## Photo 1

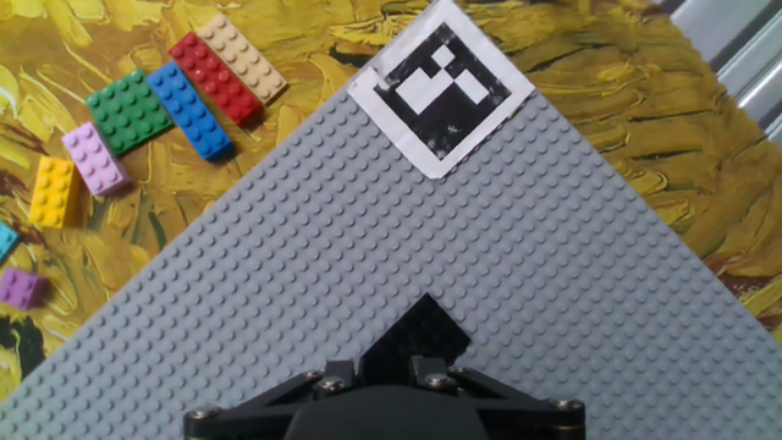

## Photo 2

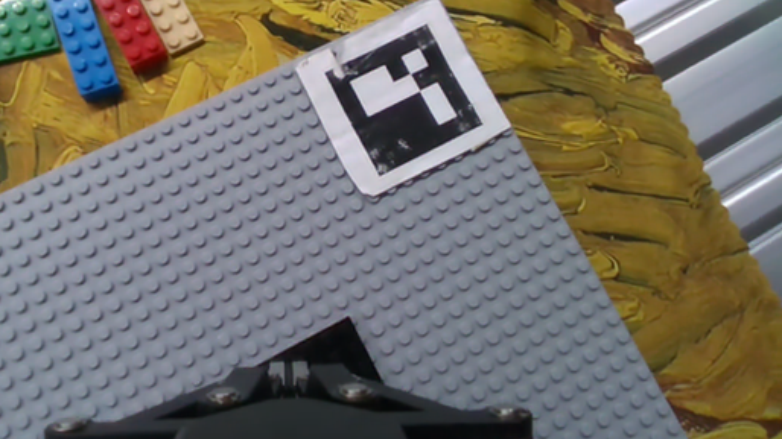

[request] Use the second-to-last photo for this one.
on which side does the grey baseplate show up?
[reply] right
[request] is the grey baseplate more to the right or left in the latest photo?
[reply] left
